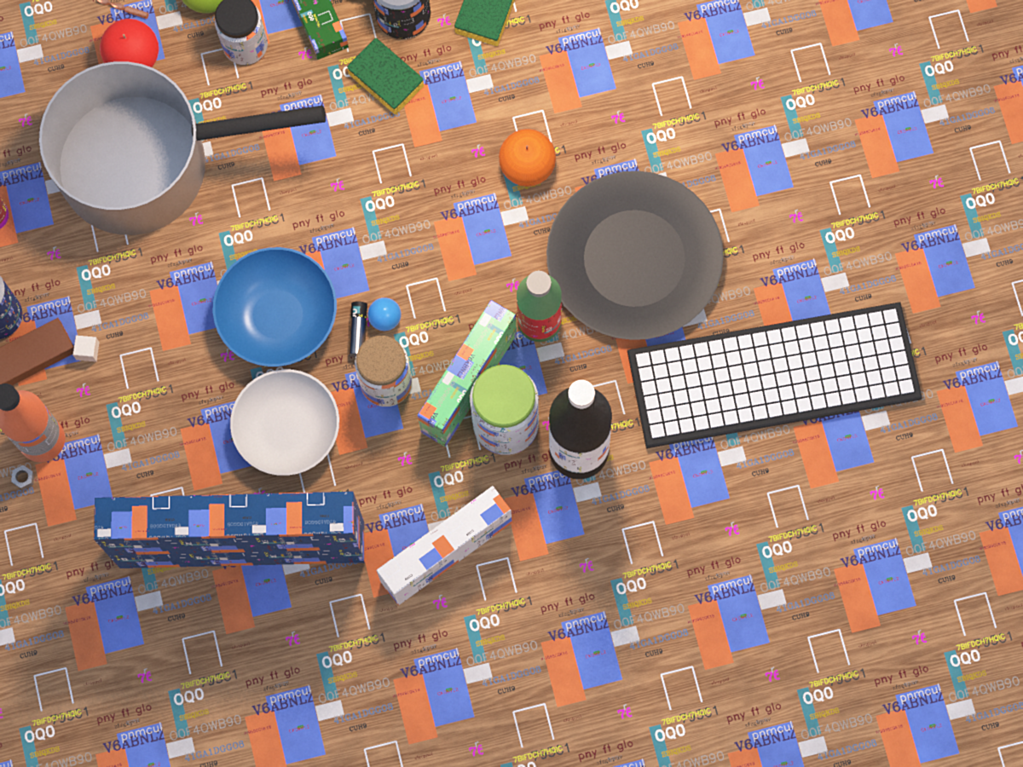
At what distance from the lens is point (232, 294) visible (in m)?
3.32

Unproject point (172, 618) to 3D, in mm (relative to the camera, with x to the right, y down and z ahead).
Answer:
(-426, 295, 3232)

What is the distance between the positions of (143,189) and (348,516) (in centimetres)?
59.0

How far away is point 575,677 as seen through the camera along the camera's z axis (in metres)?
3.21

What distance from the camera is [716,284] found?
10.857 ft

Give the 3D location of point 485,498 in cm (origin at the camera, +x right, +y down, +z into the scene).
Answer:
(-3.2, 14.3, 317.8)

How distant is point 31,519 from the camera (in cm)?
326.7

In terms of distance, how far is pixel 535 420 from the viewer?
10.504 feet

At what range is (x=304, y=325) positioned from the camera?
3320 millimetres

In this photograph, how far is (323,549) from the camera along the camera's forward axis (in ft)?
10.34

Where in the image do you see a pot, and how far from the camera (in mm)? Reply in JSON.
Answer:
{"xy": [135, 145], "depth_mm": 3385}

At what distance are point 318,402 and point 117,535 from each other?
1.157 ft

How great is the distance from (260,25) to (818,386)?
2.822 ft

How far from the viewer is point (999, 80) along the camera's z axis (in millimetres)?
3394

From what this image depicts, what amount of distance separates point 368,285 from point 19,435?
497 mm
